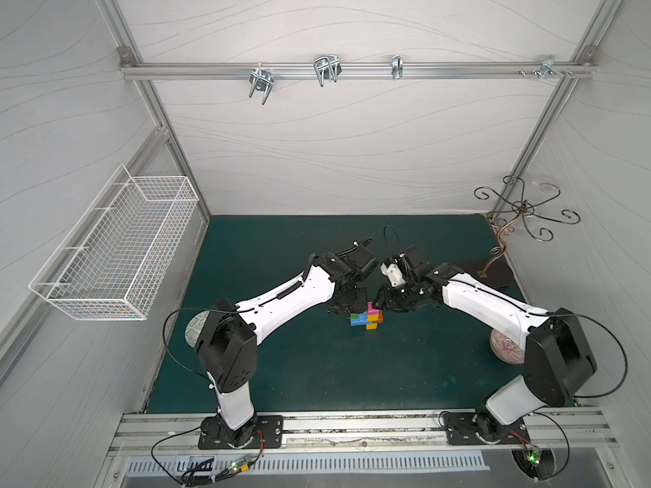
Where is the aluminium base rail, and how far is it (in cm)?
(144, 429), 78.3 cm
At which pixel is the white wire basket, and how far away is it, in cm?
(108, 264), 69.1 cm
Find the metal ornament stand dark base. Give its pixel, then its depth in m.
(496, 269), 1.019 m
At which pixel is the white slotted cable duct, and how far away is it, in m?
(138, 464), 0.711 m
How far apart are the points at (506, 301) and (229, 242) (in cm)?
96.6
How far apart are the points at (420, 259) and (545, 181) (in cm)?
46.8
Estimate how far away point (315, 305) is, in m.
0.57
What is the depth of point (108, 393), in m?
0.72
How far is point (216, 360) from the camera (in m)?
0.47
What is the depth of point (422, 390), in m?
0.82
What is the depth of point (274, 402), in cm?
81.8
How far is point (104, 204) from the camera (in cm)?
70.9
